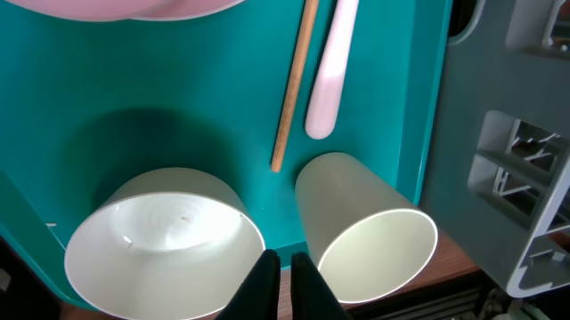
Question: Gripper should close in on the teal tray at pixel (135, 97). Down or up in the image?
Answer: up

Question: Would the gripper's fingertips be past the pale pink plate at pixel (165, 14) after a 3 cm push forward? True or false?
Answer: false

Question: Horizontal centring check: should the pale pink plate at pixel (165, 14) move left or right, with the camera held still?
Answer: right

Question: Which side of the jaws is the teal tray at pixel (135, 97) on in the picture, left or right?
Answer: left

